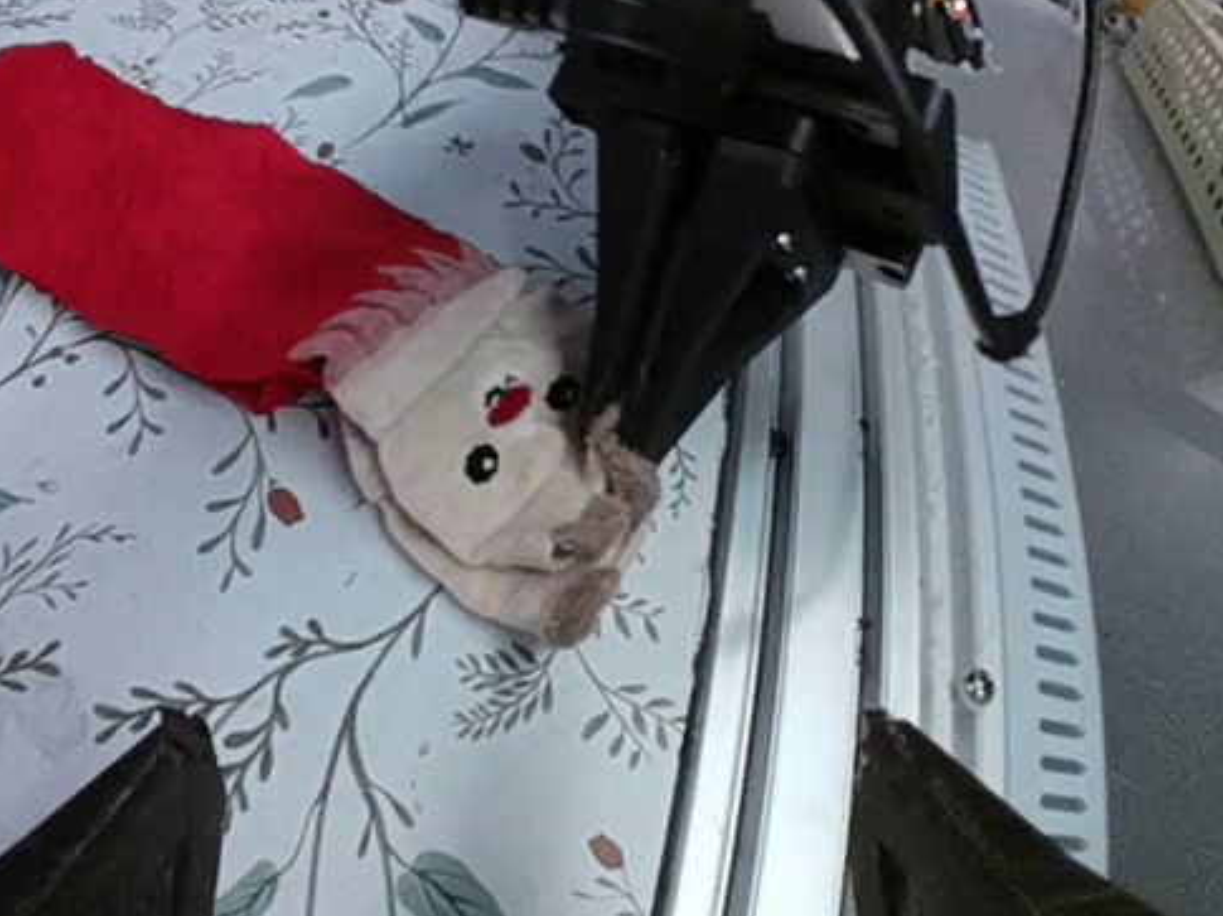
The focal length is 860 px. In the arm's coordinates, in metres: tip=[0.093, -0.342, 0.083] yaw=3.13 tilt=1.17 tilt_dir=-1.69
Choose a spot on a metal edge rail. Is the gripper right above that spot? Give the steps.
Metal edge rail: pixel (805, 581)
Going straight down, the gripper lands at: (444, 845)
Gap right in the image ~ 0.089 m
Gap up in the image ~ 0.066 m
Image right, in the arm's axes = (cos(yaw), sin(yaw)) = (cos(3.13), sin(3.13)) = (-1.000, 0.012)
Image up, in the arm's axes = (-sin(yaw), cos(yaw)) = (-0.012, -1.000)
Move = gap right * image right + gap up * image up = 0.089 * (-1.000, 0.012) + 0.066 * (-0.012, -1.000) = (-0.090, -0.065) m
Target = tip + move = (0.093, -0.342) + (-0.090, -0.065) = (0.003, -0.407) m
Distance to move = sqrt((-0.090)**2 + (-0.065)**2) = 0.111 m
Lined up (within 0.02 m)? 0.111 >= 0.02, so no
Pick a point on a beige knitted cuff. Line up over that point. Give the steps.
Beige knitted cuff: pixel (485, 440)
Going straight down, the gripper lands at: (444, 845)
Gap right in the image ~ 0.003 m
Gap up in the image ~ 0.090 m
Image right, in the arm's axes = (cos(yaw), sin(yaw)) = (cos(3.13), sin(3.13)) = (-1.000, 0.012)
Image up, in the arm's axes = (-sin(yaw), cos(yaw)) = (-0.012, -1.000)
Move = gap right * image right + gap up * image up = 0.003 * (-1.000, 0.012) + 0.090 * (-0.012, -1.000) = (-0.004, -0.090) m
Target = tip + move = (0.093, -0.342) + (-0.004, -0.090) = (0.089, -0.432) m
Distance to move = sqrt((-0.004)**2 + (-0.090)**2) = 0.090 m
Already lined up (within 0.02 m)? 0.090 >= 0.02, so no
